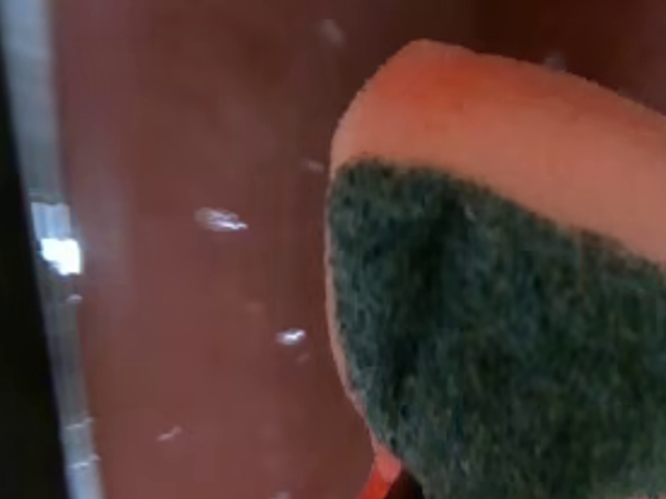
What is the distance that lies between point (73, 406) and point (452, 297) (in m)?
0.164

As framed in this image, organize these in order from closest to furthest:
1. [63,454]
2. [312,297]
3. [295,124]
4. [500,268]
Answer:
1. [500,268]
2. [295,124]
3. [312,297]
4. [63,454]

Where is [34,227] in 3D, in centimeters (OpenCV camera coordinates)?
(-6.3, -0.5, 18.3)

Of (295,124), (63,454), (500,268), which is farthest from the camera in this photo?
(63,454)

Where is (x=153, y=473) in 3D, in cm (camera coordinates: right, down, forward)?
(-4.7, 6.0, 22.3)

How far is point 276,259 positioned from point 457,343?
10.0 cm

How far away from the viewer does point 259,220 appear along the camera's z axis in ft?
0.547

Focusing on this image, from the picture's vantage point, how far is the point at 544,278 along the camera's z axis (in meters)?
0.071

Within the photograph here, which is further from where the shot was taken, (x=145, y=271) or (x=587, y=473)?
(x=145, y=271)

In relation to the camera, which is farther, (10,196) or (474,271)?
(10,196)

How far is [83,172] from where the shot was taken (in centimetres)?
17.5

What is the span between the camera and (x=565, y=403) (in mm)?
72

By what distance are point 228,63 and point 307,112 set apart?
1.7cm

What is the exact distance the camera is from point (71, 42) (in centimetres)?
15.8

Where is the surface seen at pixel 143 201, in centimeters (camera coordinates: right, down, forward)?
(-3.9, -1.0, 17.4)

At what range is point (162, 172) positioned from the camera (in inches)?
6.61

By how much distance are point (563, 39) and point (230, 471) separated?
142mm

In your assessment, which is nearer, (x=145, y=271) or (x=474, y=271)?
(x=474, y=271)

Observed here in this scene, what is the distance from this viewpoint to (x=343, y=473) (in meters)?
0.199

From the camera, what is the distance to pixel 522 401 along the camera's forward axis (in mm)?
72

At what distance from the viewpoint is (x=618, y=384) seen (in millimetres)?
72

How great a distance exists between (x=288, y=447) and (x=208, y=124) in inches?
3.38
